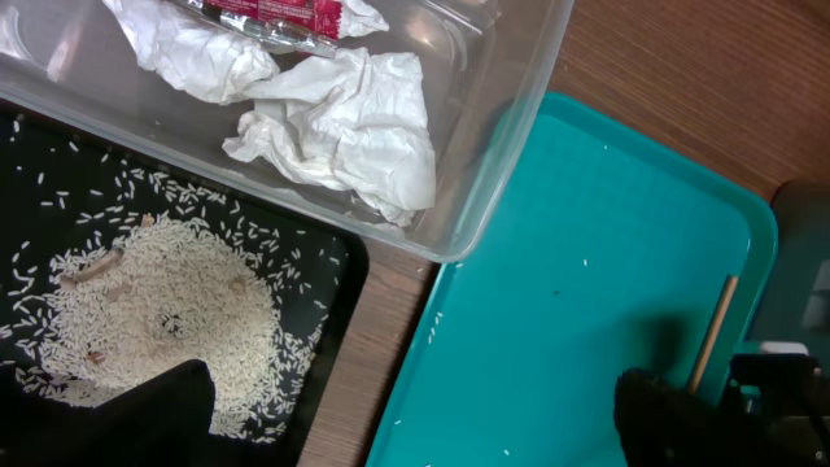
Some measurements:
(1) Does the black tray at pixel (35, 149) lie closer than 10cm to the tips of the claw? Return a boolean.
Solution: false
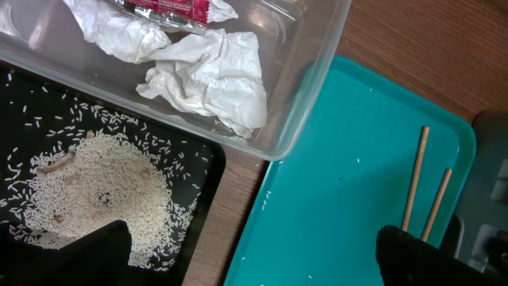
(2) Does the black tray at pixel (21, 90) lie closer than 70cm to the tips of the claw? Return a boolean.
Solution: true
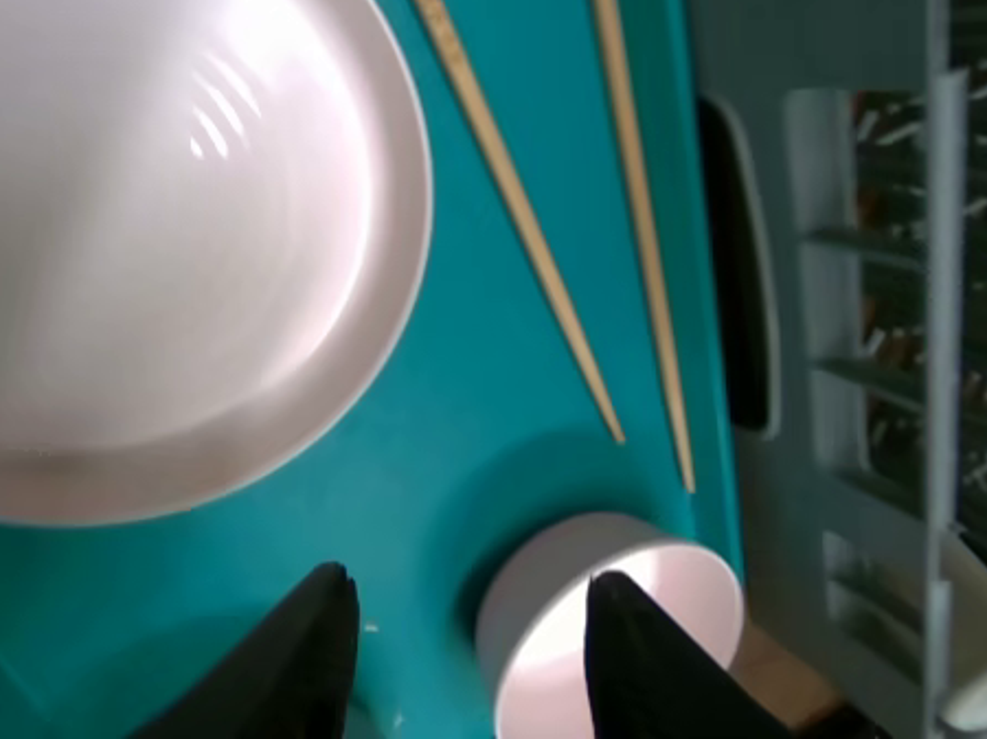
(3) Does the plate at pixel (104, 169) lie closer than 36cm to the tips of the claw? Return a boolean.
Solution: true
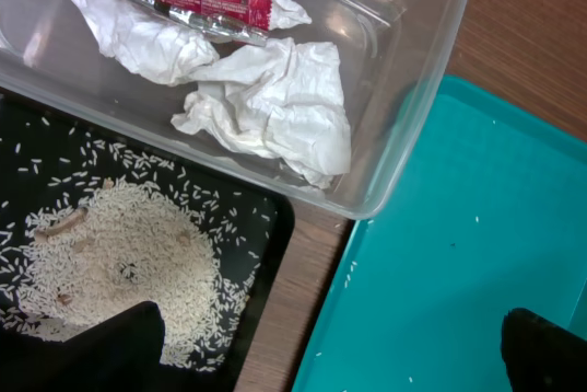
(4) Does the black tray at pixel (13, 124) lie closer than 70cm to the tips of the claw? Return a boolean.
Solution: true
